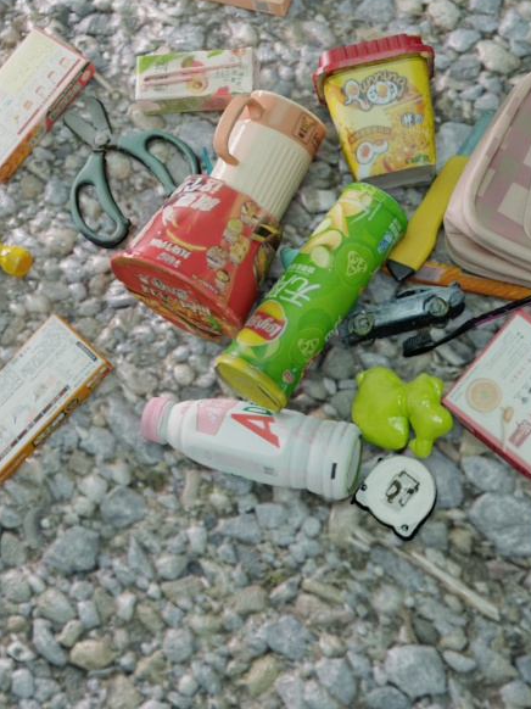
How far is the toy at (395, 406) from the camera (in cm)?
98.8
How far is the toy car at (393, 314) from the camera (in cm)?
102.2
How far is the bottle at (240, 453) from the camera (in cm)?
99.7
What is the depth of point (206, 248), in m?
0.972
